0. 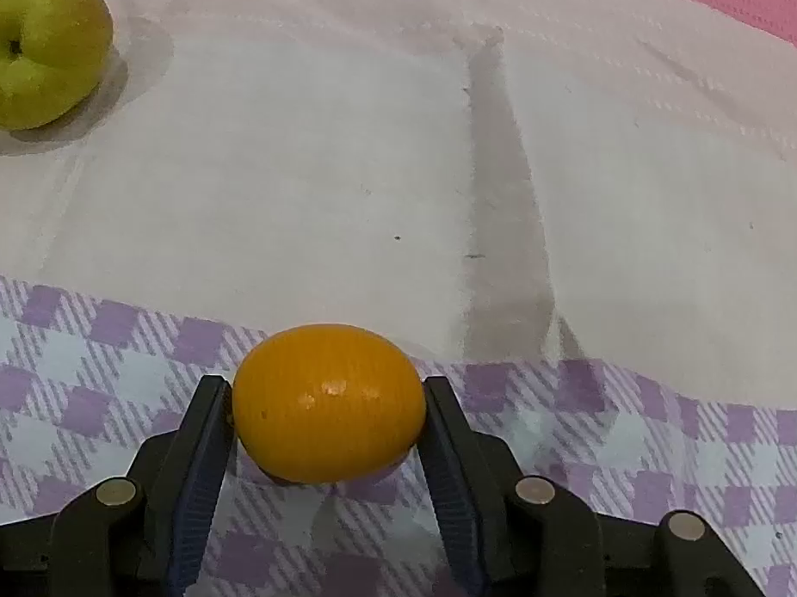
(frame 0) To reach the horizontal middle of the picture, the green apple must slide right.
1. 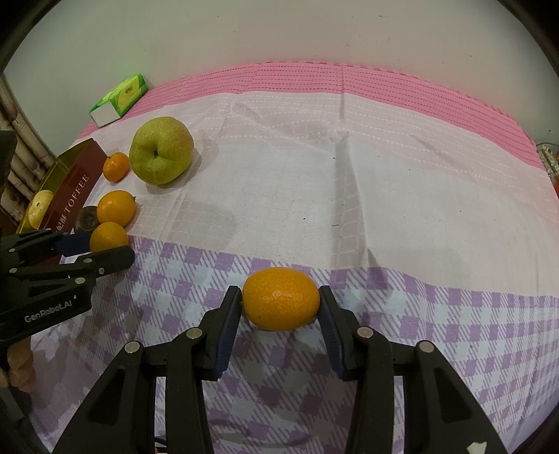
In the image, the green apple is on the left.
